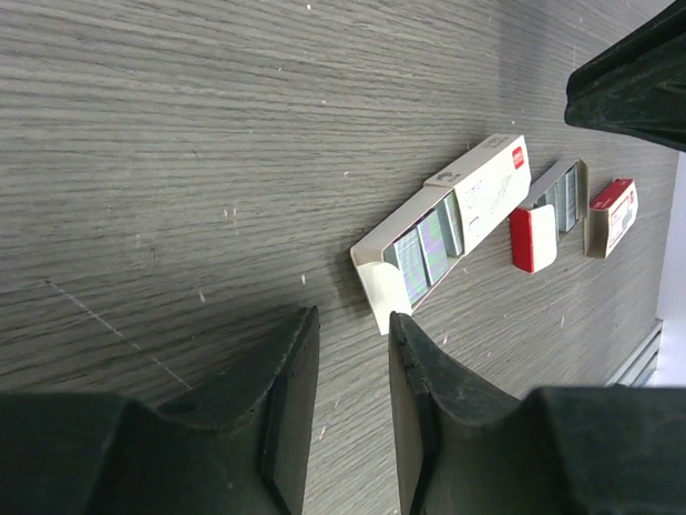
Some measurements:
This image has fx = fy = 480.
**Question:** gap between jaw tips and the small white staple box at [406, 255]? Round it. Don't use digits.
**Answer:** Three centimetres.

